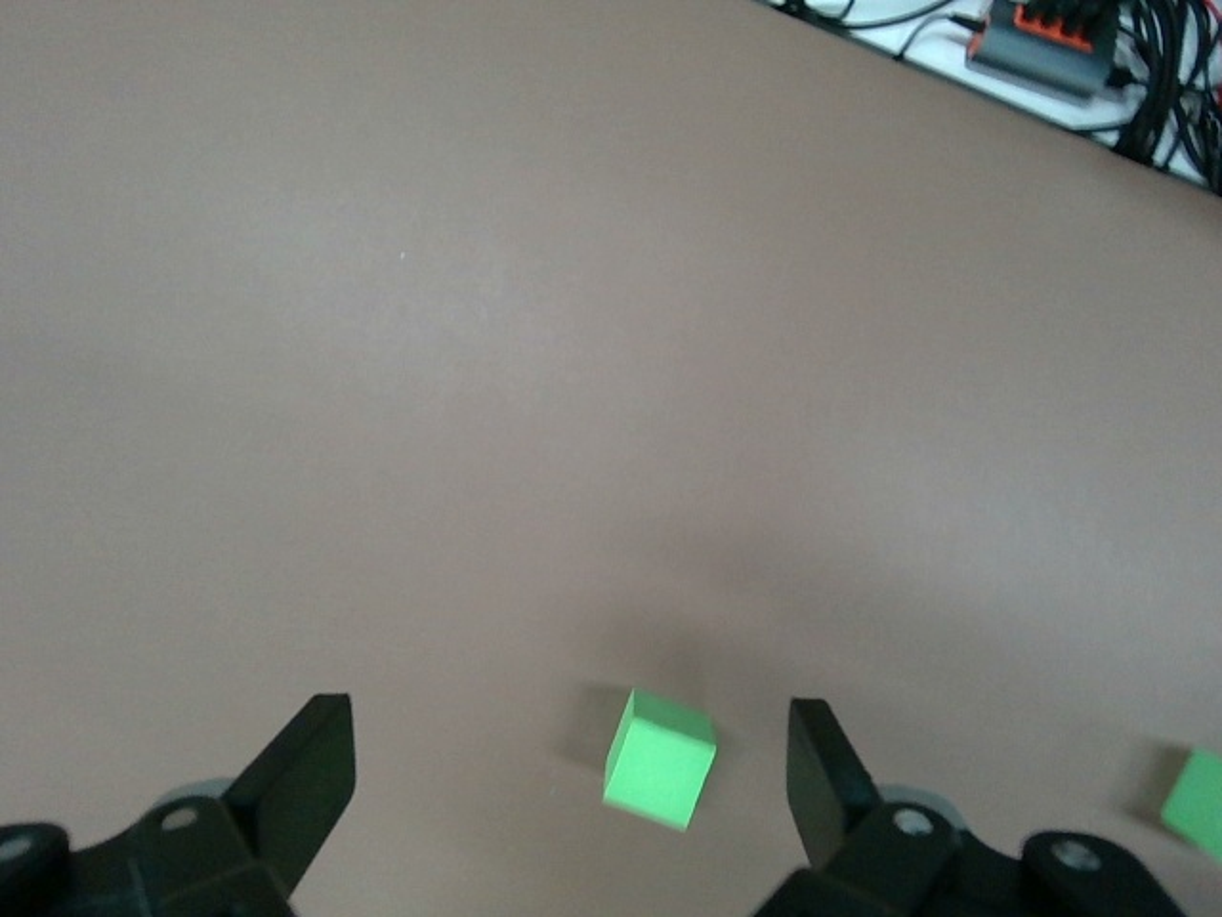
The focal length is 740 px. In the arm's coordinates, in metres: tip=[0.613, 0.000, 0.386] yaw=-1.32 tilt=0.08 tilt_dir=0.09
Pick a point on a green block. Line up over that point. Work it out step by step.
Green block: at (659, 759)
Where the gripper would land: (598, 546)
Gap right in the picture ≈ 0.040 m
Gap up in the picture ≈ -0.139 m
Picture right, in the arm's axes = (cos(yaw), sin(yaw)) = (cos(-1.32), sin(-1.32)) = (0.248, -0.969)
Picture up, in the arm's axes = (-sin(yaw), cos(yaw)) = (0.969, 0.248)
Move = gap right · picture right + gap up · picture up = 0.040 · (0.248, -0.969) + (-0.139) · (0.969, 0.248) = (-0.125, -0.073) m
Target = tip + move = (0.613, 0.000) + (-0.125, -0.073) = (0.488, -0.073) m
Length of the move = √((-0.125)² + (-0.073)²) = 0.145 m
Lined up to begin with (within 0.02 m)? 0.145 ≥ 0.02, so no
